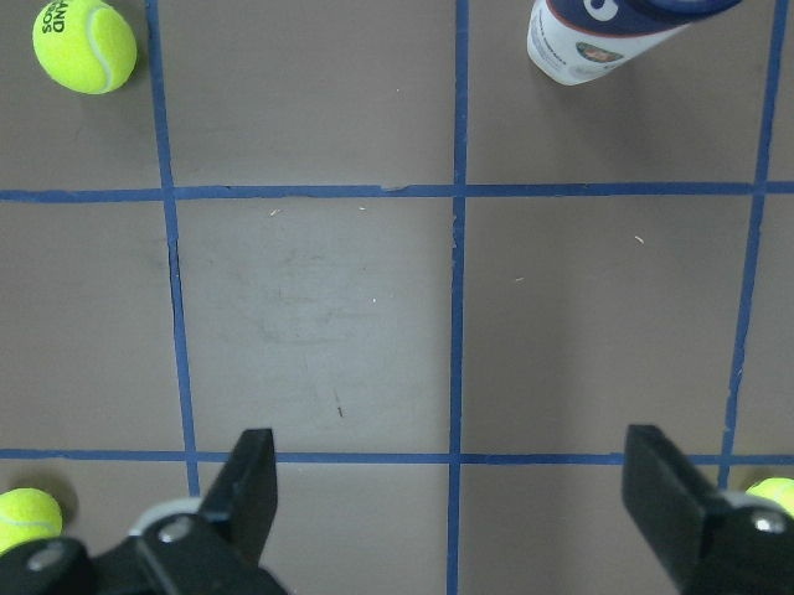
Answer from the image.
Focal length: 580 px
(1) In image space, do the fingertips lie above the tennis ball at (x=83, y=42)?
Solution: no
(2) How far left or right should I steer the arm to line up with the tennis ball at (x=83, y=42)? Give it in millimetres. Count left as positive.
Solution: 241
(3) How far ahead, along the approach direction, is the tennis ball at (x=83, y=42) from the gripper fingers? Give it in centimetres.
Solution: 27.3
